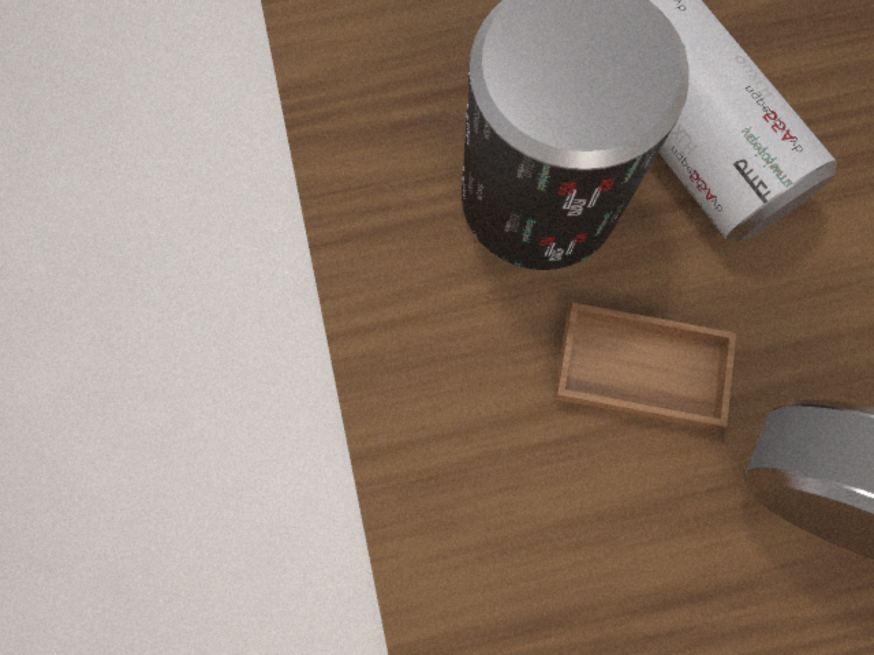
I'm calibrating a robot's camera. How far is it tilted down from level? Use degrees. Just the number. 75
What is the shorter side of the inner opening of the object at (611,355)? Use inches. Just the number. 1.4
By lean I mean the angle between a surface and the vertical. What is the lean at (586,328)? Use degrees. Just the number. 90
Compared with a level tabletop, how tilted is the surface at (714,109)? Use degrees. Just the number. 27
